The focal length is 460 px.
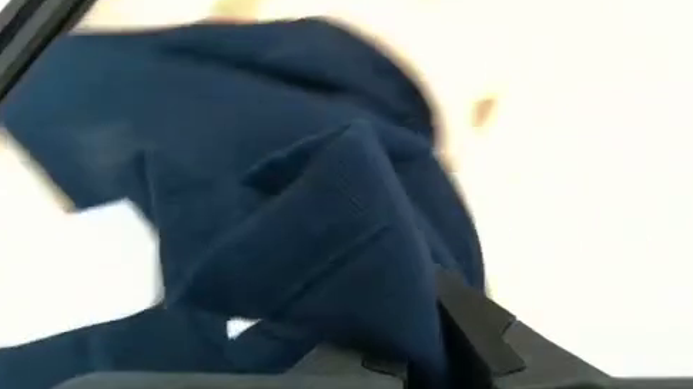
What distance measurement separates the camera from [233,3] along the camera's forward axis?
0.282 meters

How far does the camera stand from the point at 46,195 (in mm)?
256

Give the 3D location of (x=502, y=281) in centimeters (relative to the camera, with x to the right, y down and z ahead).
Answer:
(9.7, 5.4, 27.8)

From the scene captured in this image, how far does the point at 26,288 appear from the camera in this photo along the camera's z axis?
249 mm

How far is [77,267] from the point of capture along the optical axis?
25.3 cm

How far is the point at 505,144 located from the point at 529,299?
0.326ft

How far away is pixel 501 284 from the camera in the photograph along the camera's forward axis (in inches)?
10.95

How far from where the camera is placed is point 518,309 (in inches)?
10.92

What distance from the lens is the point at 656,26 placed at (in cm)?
31.6

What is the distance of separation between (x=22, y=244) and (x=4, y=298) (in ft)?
0.094

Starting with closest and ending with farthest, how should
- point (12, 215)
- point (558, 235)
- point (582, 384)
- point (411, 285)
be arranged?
point (582, 384), point (411, 285), point (12, 215), point (558, 235)

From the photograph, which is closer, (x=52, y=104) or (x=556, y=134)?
(x=52, y=104)

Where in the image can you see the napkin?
[401,294]

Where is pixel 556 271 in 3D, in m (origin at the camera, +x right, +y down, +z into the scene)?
(0.134, 0.049, 0.284)

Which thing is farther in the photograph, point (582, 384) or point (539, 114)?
point (539, 114)

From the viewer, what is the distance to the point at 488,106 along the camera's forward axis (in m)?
0.293

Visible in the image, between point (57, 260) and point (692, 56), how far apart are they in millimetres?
429

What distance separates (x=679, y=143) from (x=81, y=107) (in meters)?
0.377
